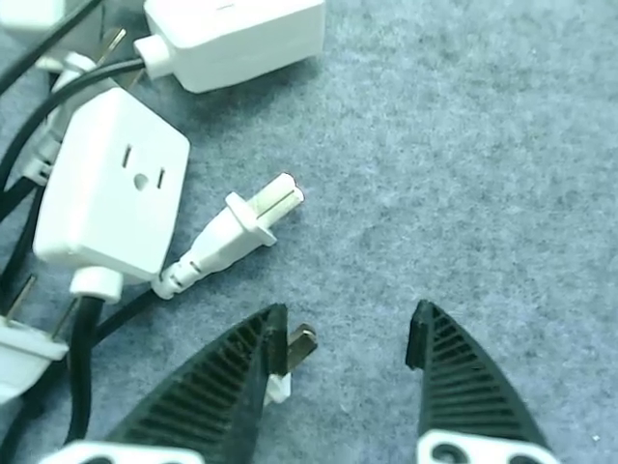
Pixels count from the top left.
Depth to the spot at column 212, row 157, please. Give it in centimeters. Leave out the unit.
14.4
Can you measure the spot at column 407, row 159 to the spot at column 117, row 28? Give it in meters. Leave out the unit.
0.100
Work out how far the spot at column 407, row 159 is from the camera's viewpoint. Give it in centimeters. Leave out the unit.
15.0
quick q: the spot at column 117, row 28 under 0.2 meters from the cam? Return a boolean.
true
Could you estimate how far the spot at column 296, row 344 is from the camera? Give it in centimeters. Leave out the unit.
11.8
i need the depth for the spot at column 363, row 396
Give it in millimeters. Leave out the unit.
140
